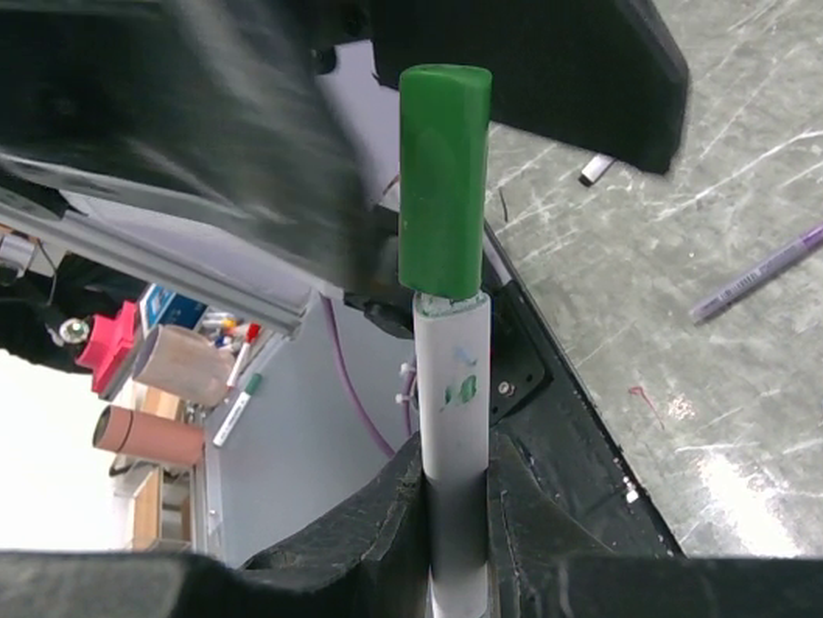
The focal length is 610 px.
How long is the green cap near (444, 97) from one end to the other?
~3.1 cm
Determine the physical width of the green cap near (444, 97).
~1.2 cm
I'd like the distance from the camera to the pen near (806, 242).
~36.7 cm
